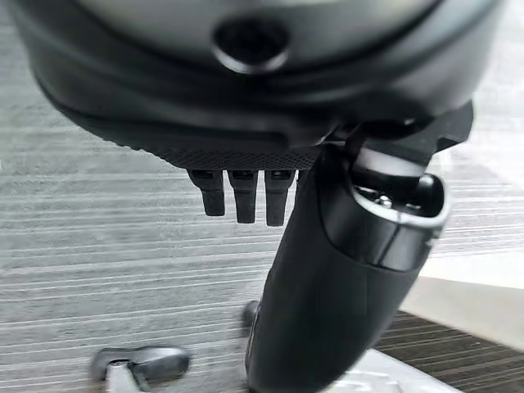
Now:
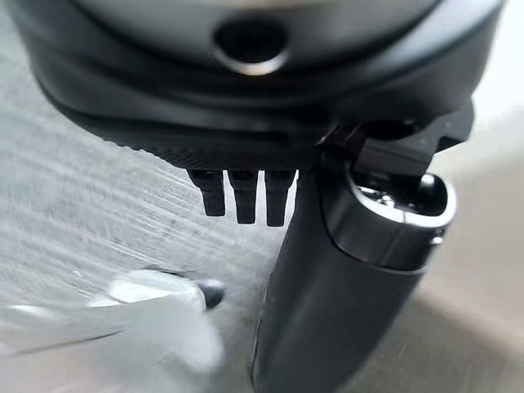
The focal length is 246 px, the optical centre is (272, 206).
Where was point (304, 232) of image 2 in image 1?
on the gripper
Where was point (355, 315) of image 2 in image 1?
on the gripper
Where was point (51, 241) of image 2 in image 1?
out of view
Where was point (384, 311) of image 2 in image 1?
on the gripper
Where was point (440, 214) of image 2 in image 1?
on the gripper
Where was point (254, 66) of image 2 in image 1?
moved
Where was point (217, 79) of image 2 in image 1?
on the gripper
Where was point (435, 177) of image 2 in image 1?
on the gripper
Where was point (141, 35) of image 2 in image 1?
on the gripper
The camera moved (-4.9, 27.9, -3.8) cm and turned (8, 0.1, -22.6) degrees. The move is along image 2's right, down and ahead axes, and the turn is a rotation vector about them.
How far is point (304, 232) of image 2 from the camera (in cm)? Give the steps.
In image 1: it moves with the camera, so can't triangulate
Depth ≈ 7.0 cm
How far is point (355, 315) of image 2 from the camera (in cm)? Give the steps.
In image 1: it moves with the camera, so can't triangulate
Depth ≈ 6.9 cm
